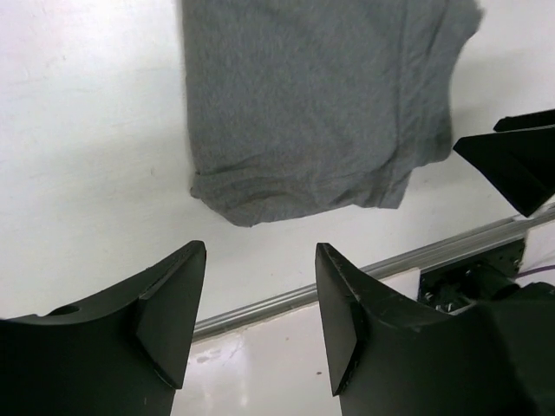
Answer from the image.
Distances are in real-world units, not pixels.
Input: Can you estimate how far point 479,179 is from point 371,221?
Output: about 167 mm
Input: Can you estimate how far point 273,263 is from point 22,139?
Output: about 282 mm
Input: Can you estimate how far point 38,255 is from point 71,126?
Output: about 135 mm
Input: Which of the two, point 38,255 or point 273,263, is further from the camera?
Output: point 273,263
Input: Point 22,139 nearer to the lens than point 371,221? Answer yes or no.
Output: yes
